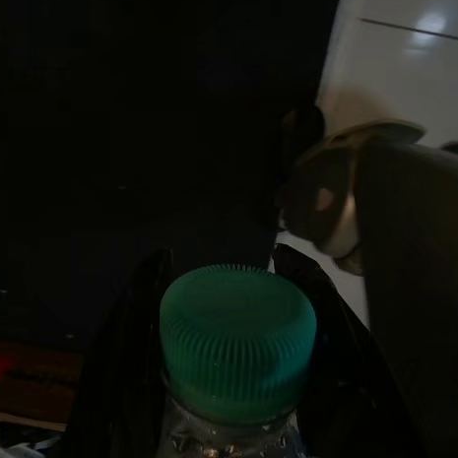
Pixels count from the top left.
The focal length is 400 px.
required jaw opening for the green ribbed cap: 2.6cm
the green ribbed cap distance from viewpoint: 6.8cm
